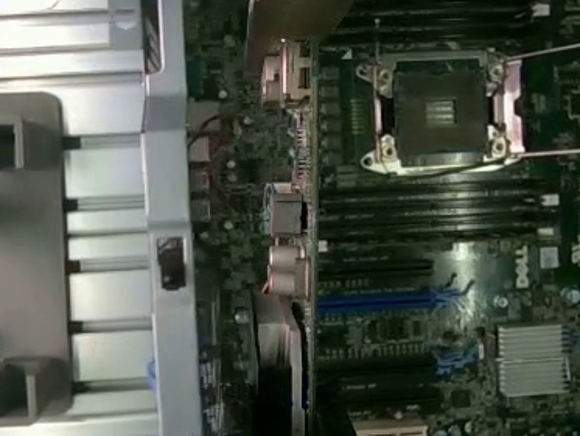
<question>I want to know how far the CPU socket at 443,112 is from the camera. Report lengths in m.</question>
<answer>0.39 m</answer>
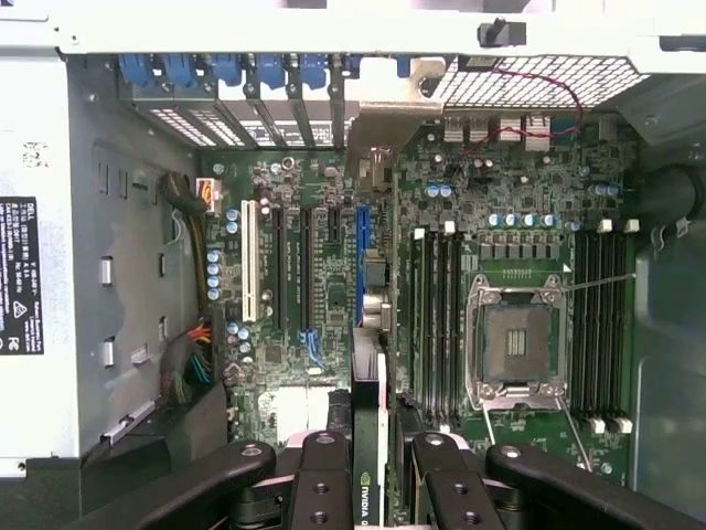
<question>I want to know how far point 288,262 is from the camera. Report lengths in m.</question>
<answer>0.32 m</answer>
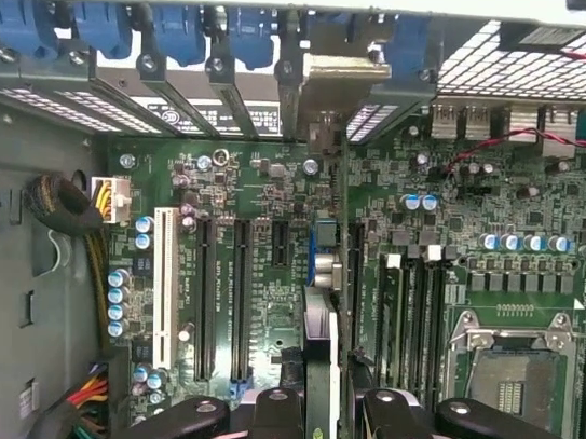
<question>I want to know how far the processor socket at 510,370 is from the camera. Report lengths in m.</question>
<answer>0.24 m</answer>
